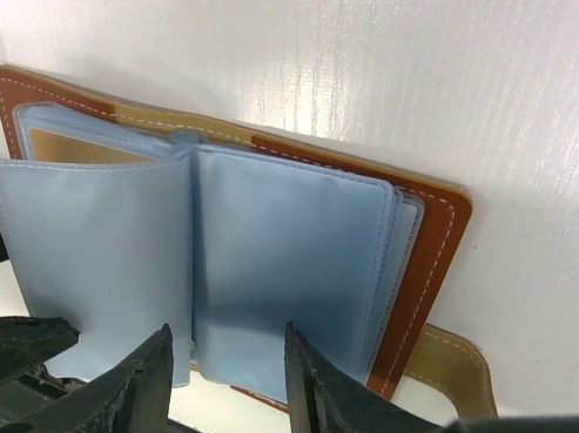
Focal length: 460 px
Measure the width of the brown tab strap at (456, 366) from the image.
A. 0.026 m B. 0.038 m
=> A
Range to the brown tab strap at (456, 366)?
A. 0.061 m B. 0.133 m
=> B
